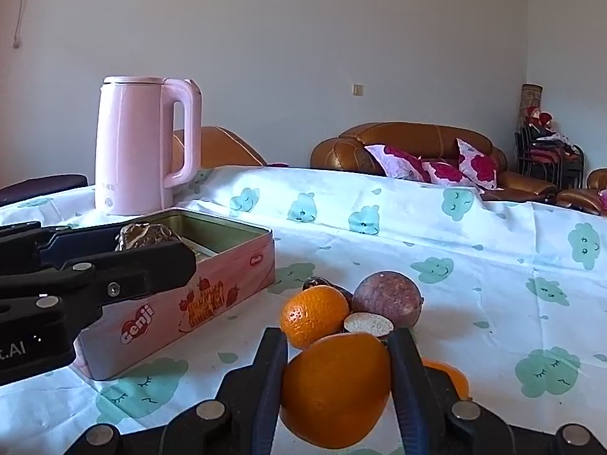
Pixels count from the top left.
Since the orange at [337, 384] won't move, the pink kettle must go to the right in the image to meet it.
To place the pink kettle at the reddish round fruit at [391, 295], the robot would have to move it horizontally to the right in the image.
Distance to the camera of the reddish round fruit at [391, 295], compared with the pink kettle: closer.
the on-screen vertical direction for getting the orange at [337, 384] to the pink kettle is up
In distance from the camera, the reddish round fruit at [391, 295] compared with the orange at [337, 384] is farther.
